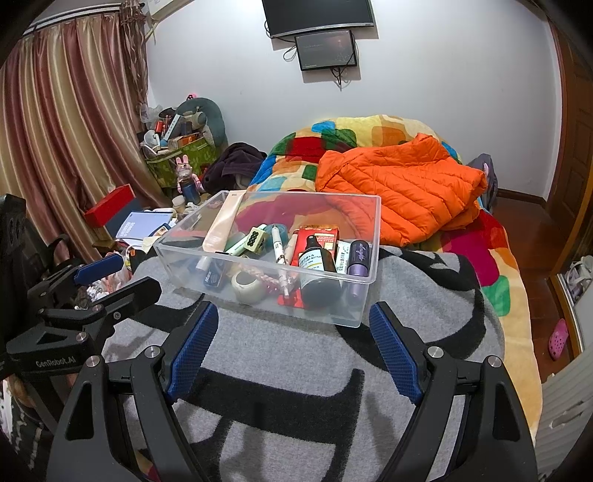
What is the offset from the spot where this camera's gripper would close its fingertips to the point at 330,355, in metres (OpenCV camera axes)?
(0.035, 0.065, 0.063)

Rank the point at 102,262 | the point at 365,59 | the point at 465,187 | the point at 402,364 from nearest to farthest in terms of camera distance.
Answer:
1. the point at 402,364
2. the point at 102,262
3. the point at 465,187
4. the point at 365,59

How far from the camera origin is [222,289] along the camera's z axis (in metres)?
0.255

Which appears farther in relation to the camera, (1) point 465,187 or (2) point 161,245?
(1) point 465,187

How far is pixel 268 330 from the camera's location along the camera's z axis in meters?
0.226

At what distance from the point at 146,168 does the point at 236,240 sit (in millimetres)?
1855

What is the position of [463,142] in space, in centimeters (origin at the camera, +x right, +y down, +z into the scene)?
(132.9, -79.8, 126.6)

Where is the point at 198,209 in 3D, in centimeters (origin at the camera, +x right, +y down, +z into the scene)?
(-14.0, -5.4, 32.2)

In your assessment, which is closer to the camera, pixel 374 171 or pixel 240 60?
pixel 374 171

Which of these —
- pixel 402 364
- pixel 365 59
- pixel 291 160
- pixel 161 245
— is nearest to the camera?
pixel 402 364

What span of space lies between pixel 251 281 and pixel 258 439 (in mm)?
150

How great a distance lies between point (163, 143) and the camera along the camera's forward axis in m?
1.590

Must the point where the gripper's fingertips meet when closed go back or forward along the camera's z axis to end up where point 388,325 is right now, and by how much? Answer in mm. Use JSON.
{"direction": "back", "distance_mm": 39}

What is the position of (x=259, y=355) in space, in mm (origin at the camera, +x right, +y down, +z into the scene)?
(-31, 106, 202)

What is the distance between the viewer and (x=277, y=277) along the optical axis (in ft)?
0.667

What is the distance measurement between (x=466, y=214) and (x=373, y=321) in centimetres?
52.6

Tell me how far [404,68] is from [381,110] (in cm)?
39.6

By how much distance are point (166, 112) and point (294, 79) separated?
1.195 meters

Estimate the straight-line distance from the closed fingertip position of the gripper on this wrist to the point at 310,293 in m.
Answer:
0.073

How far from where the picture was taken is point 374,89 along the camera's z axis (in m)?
1.277

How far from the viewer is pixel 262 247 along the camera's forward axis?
33.0cm

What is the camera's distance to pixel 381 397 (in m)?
0.151

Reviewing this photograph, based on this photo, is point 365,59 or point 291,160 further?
point 365,59

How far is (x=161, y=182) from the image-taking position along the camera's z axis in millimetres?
1765

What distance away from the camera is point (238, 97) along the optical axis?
155.9 centimetres

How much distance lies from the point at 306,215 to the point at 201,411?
11.15 inches

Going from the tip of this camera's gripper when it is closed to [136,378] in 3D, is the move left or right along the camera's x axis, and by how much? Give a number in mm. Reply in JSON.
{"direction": "left", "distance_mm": 54}
